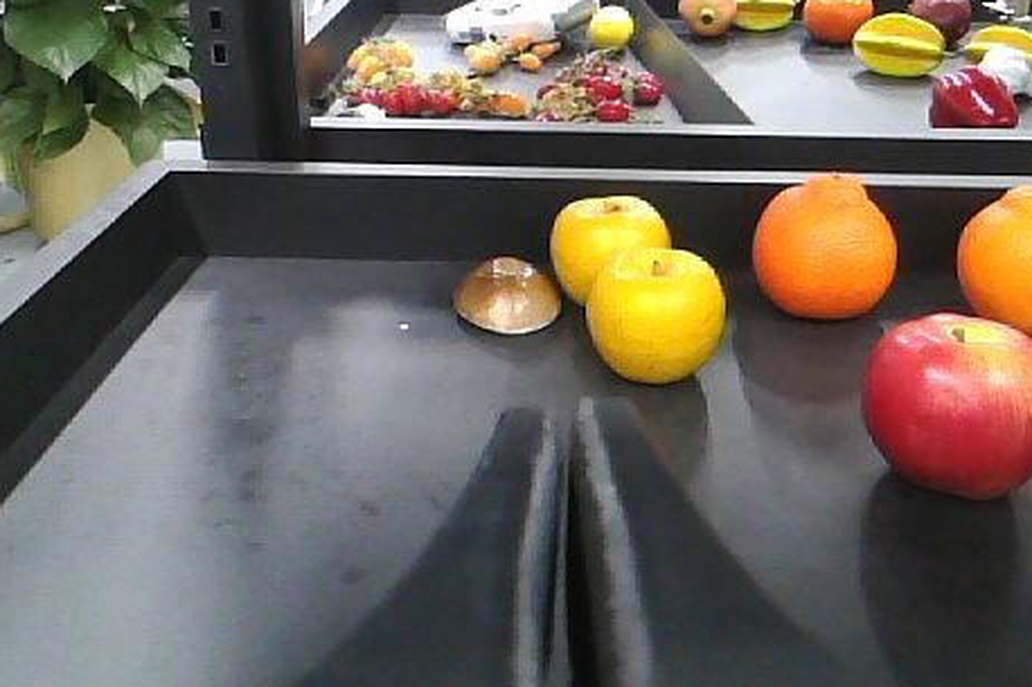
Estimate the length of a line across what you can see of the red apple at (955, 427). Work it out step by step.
Physical size ≈ 8.9 cm
Edges: (940, 489), (982, 320)
Apparent size = sqrt((982 - 940)^2 + (489 - 320)^2) = 174 px
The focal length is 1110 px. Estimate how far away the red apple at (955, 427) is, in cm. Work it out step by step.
Distance = focal length * physical size / apparent size = 1110 * 8.9 / 174 = 56.8 cm
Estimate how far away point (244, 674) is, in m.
0.452
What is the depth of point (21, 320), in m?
0.618
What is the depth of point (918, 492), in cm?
57.7
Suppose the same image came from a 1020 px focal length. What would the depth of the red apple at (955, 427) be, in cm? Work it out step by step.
Distance = focal length * physical size / apparent size = 1020 * 8.9 / 174 = 52.2 cm
